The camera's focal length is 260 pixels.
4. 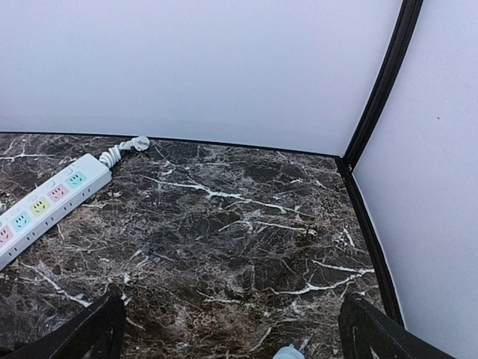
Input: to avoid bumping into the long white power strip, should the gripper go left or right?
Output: Right
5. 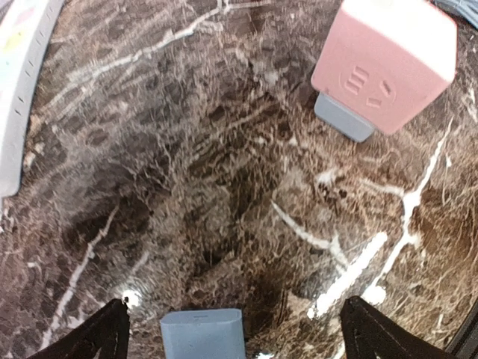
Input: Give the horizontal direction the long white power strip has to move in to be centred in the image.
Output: Right
